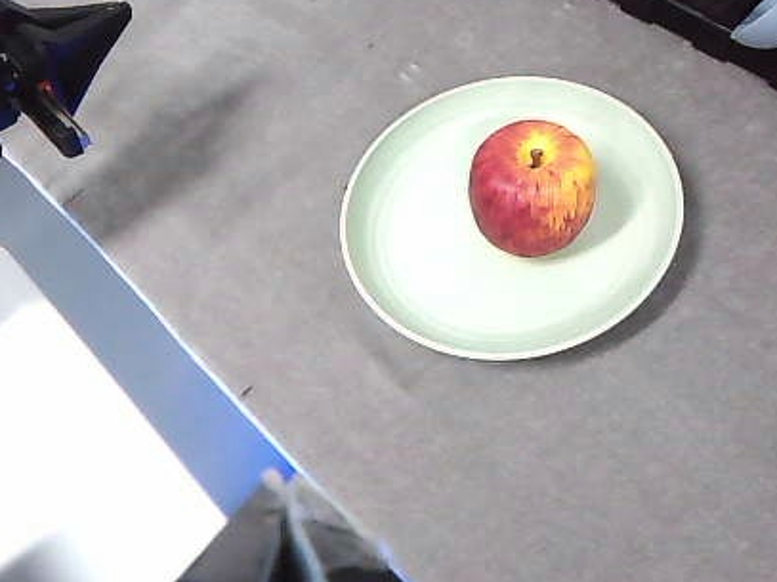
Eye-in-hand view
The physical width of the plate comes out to 19.9 cm.
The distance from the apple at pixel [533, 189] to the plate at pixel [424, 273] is 9.5 cm.
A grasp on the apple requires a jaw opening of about 6.9 cm.
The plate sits 54.0 cm from the camera.
